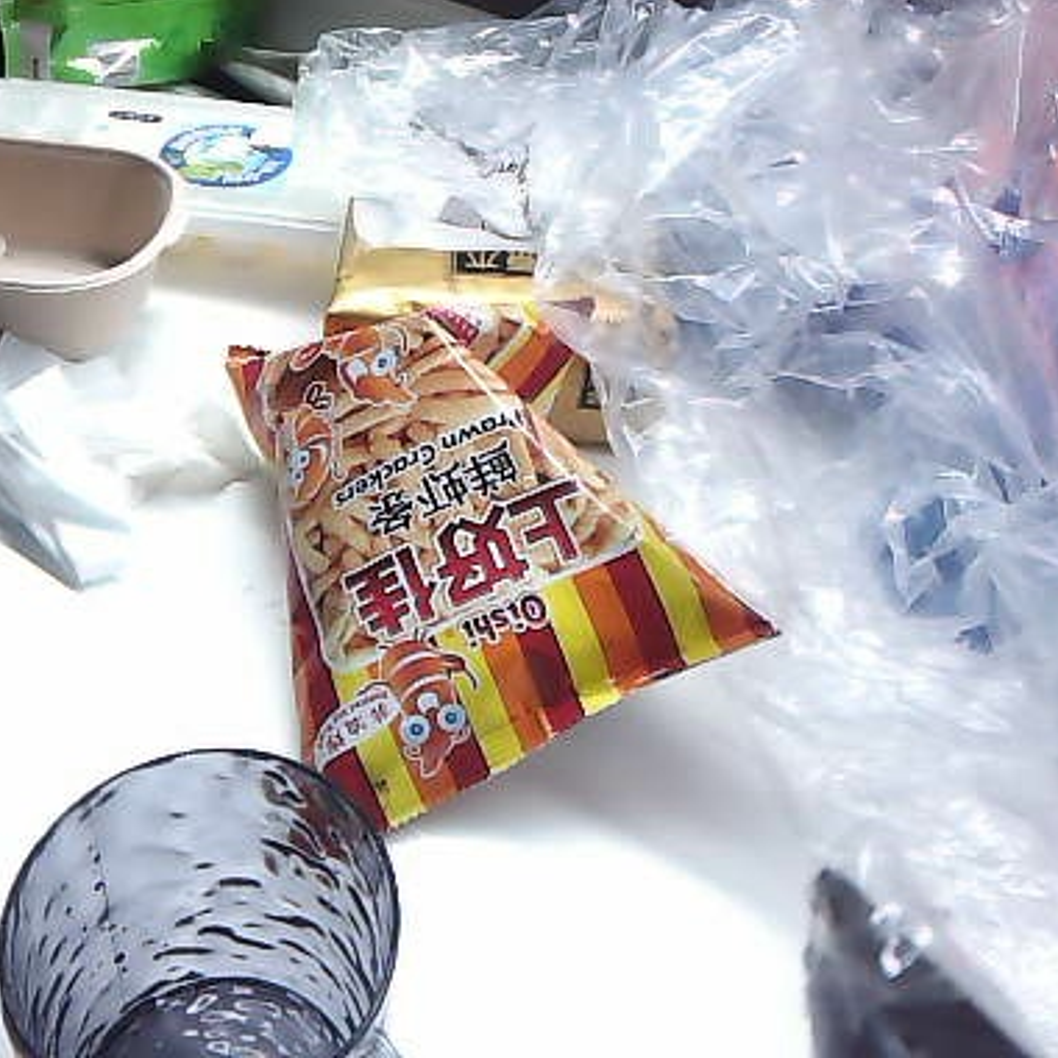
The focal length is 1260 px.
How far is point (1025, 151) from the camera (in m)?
0.345
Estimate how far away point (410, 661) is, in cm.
37.4
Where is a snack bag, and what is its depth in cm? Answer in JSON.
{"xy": [485, 597], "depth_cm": 37.8}
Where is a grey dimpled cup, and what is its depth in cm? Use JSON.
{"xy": [201, 911], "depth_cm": 30.6}
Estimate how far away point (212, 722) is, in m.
0.398
